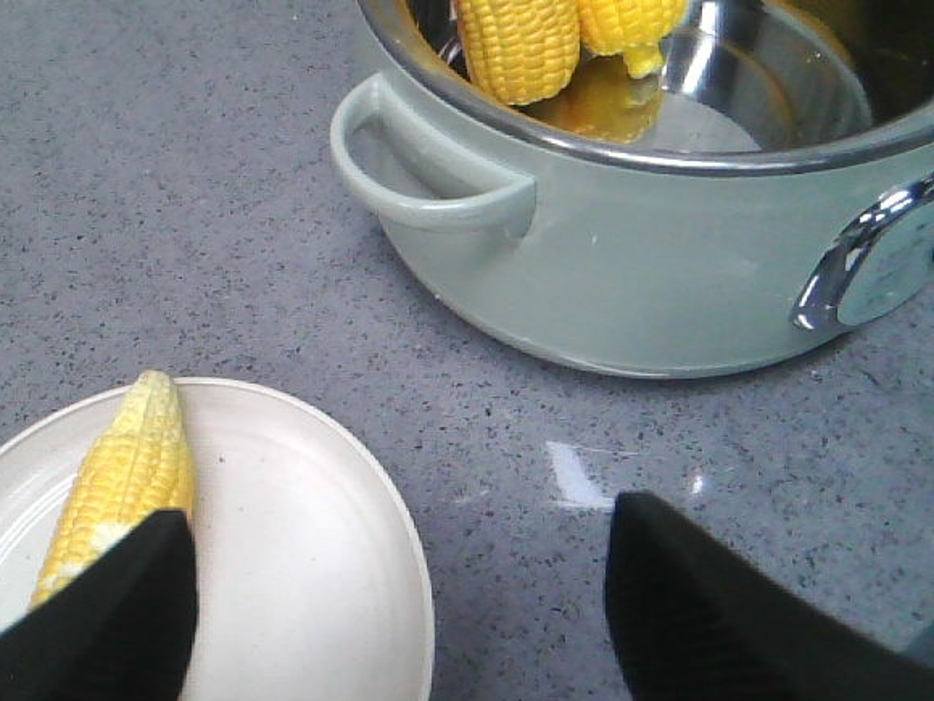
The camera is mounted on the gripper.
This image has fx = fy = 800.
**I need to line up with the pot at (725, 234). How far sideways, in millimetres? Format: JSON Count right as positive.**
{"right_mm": 99}

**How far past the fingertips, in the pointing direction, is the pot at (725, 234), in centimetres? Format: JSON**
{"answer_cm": 13.2}

